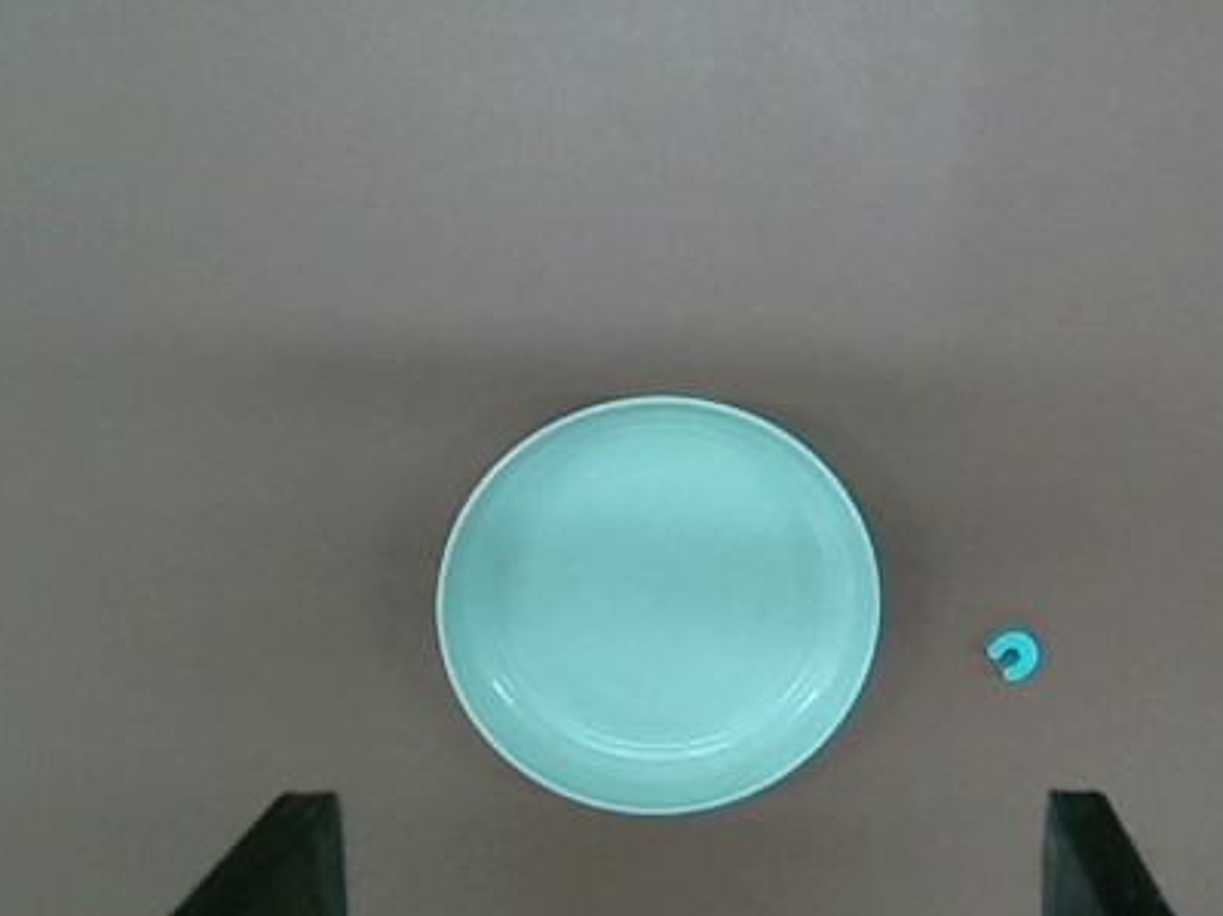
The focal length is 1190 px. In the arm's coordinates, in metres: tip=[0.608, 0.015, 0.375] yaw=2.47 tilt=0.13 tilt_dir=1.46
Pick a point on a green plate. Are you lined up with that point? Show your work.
Green plate: at (654, 601)
Where the gripper would land: (690, 340)
Error right in the image: about -0.021 m
Error up in the image: about -0.121 m
Image right, in the arm's axes = (cos(yaw), sin(yaw)) = (cos(2.47), sin(2.47)) = (-0.783, 0.622)
Image up, in the arm's axes = (-sin(yaw), cos(yaw)) = (-0.622, -0.783)
Move = error right * image right + error up * image up = -0.021 * (-0.783, 0.622) + (-0.121) * (-0.622, -0.783) = (0.092, 0.082) m
Target = tip + move = (0.608, 0.015) + (0.092, 0.082) = (0.700, 0.097) m
Length of the move = sqrt(0.092^2 + 0.082^2) = 0.123 m
Lined up (within 0.02 m)? 0.123 >= 0.02, so no
